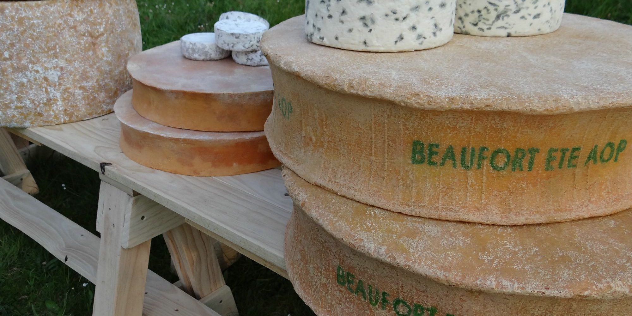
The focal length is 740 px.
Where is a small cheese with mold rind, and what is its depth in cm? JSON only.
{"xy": [239, 34], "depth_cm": 184.5}
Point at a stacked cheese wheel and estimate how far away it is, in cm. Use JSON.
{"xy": [195, 112], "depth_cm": 175.2}
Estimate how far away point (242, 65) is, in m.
1.94
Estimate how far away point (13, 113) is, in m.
1.98
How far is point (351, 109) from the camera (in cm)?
130.2
